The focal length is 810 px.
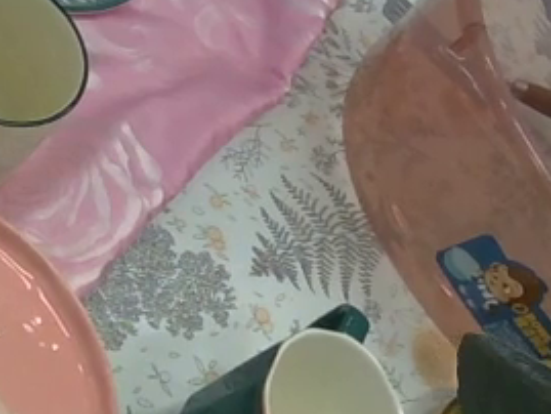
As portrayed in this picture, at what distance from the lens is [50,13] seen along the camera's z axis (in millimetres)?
393

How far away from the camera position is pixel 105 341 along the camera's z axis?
0.430 meters

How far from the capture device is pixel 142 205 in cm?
45.7

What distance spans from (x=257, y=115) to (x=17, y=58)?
0.625ft

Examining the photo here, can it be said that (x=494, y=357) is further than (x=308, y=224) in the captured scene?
No

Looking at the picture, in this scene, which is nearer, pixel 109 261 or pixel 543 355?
pixel 109 261

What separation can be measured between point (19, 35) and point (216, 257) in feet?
0.594

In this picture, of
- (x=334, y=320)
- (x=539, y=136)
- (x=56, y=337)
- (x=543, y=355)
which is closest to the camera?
(x=56, y=337)

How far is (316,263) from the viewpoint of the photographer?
0.555m

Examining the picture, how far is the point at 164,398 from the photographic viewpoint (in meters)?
0.438

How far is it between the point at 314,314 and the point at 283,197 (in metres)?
0.086

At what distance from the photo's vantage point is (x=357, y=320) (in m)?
0.413

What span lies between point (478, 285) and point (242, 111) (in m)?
0.196

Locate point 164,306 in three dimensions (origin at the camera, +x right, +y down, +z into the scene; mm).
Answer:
(-65, 58, 463)

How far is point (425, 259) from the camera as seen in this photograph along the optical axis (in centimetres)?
56.8

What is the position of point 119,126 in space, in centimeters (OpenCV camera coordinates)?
(-9.3, -4.8, 47.9)

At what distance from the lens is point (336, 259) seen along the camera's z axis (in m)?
0.568

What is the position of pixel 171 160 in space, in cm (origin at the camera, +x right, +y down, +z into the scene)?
(-6.4, -2.7, 48.7)

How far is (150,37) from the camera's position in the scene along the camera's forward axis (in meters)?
0.536

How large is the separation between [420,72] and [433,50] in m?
0.020

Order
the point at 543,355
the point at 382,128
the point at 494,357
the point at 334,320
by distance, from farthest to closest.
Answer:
the point at 382,128 > the point at 543,355 > the point at 334,320 > the point at 494,357

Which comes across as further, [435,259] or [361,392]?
[435,259]

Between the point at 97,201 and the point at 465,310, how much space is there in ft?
0.891
